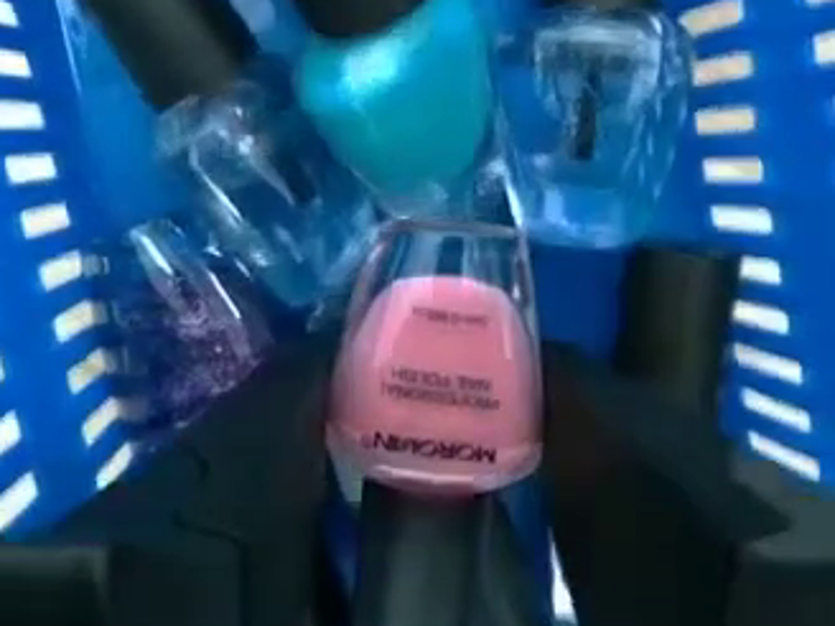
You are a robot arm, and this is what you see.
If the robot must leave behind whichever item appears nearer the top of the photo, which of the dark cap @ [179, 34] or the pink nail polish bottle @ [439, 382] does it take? the pink nail polish bottle
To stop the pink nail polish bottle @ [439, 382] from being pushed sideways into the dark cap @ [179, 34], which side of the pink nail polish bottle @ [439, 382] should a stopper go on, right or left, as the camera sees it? left
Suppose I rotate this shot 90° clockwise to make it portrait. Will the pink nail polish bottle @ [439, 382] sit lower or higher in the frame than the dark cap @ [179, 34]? lower
